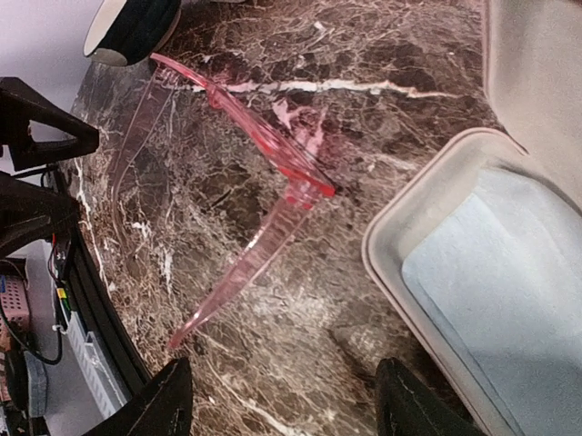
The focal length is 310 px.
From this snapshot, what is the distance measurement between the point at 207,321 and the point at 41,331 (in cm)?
46.3

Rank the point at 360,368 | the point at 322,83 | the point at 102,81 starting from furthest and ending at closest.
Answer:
the point at 102,81
the point at 322,83
the point at 360,368

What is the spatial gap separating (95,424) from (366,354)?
1.103 ft

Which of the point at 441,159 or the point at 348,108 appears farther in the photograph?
the point at 348,108

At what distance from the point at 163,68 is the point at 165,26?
0.039m

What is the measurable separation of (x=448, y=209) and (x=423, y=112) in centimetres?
4.3

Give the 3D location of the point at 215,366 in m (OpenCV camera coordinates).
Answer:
(-0.038, 0.085, 0.163)

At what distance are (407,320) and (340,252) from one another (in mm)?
43

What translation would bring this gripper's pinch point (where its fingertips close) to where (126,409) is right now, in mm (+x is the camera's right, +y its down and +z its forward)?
(-39, -5, -33)

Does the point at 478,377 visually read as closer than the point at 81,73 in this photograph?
Yes

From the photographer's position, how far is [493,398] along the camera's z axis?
8.0 cm

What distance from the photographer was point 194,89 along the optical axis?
0.207m

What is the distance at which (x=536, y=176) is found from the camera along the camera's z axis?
7.6 cm

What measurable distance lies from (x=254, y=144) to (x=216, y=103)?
0.050 m

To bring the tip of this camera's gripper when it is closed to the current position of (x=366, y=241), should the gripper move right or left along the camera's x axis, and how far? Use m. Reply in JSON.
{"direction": "right", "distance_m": 0.030}

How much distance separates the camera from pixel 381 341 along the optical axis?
0.373 feet

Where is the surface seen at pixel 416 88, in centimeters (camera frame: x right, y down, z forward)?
(5.7, -5.6, 11.7)

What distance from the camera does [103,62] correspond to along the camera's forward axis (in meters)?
0.225

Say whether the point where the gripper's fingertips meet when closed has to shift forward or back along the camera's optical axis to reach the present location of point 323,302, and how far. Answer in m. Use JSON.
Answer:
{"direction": "forward", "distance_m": 0.037}

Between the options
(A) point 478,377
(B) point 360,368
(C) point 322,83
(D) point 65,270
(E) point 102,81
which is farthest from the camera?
(E) point 102,81

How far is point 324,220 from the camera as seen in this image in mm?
136

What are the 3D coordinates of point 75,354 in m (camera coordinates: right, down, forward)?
(-0.248, 0.163, 0.292)

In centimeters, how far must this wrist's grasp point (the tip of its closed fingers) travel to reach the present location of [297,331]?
4.3

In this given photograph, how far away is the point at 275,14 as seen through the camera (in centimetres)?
17.1

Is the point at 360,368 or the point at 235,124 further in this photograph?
the point at 235,124

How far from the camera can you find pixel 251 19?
0.604 ft

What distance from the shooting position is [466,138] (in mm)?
92
